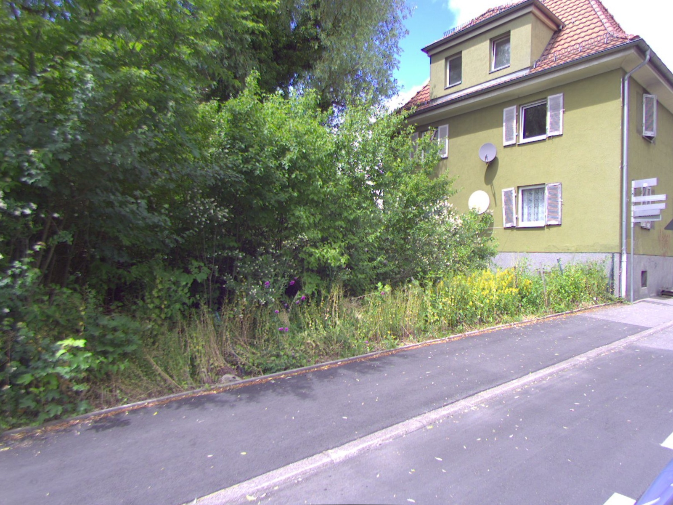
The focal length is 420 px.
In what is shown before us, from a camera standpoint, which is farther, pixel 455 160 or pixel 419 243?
pixel 455 160

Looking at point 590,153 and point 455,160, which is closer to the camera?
point 590,153

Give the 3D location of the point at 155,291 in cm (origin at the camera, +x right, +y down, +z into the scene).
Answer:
(-214, 44, 503)

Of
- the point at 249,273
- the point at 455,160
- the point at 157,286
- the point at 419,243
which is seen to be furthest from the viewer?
the point at 455,160

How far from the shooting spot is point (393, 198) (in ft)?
28.7

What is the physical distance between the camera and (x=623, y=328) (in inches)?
309

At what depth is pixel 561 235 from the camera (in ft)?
42.1

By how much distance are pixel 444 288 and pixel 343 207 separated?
232cm

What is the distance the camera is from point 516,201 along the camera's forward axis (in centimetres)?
1396

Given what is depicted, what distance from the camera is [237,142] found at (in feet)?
19.3

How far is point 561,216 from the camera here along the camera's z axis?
1278 cm

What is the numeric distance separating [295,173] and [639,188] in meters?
11.7

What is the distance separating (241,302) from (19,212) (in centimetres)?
253

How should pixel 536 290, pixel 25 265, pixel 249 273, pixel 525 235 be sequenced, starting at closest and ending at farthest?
1. pixel 25 265
2. pixel 249 273
3. pixel 536 290
4. pixel 525 235

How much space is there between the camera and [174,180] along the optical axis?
5561mm

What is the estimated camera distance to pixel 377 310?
6.55m

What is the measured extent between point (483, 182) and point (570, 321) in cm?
776

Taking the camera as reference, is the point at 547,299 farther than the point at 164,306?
Yes

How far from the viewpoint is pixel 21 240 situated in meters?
3.91

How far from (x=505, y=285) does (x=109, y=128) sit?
25.0 ft

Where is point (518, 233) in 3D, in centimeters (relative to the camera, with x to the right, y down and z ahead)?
(620, -63, 1393)

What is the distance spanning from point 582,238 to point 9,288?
1346cm

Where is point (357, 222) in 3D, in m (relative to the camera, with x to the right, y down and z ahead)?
(0.39, -0.51, 7.50)
